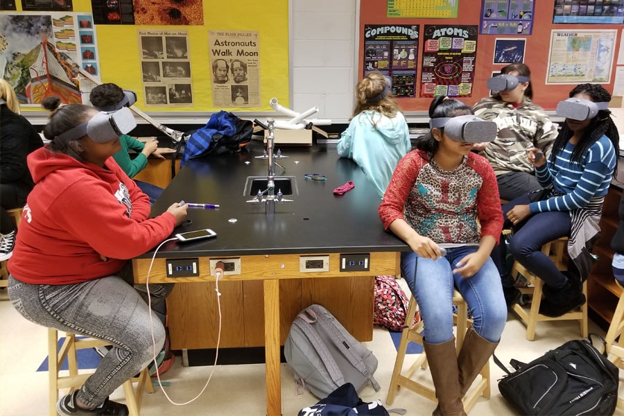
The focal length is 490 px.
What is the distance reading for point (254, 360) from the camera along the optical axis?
2336 mm

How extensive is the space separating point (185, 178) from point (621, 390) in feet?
7.52

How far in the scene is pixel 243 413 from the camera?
6.54 feet

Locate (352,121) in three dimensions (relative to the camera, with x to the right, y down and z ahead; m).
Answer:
(0.24, -0.51, 2.87)

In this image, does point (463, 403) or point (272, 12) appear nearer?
point (463, 403)

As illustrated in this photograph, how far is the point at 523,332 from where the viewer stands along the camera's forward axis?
101 inches

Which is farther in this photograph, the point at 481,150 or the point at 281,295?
the point at 481,150

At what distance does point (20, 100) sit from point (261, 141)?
5.99 feet

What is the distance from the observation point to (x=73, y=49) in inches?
142

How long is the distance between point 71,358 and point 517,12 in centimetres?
367

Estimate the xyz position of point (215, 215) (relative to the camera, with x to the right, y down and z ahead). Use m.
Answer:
(-0.39, 0.03, 1.96)

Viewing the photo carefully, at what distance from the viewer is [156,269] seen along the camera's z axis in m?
1.66

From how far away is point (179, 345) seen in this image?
7.41 ft

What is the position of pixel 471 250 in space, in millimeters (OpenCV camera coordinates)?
(630, 168, 1921)

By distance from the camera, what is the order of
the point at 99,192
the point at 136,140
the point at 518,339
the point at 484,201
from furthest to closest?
the point at 136,140
the point at 518,339
the point at 484,201
the point at 99,192

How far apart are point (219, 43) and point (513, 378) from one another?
2.95 metres

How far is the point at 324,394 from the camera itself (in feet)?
6.72

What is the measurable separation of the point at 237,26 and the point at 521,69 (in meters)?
2.01

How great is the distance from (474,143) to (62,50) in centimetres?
320

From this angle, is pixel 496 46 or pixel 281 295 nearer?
pixel 281 295

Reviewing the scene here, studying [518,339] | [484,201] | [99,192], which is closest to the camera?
[99,192]

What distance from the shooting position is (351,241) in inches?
67.4

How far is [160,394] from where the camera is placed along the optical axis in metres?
2.12
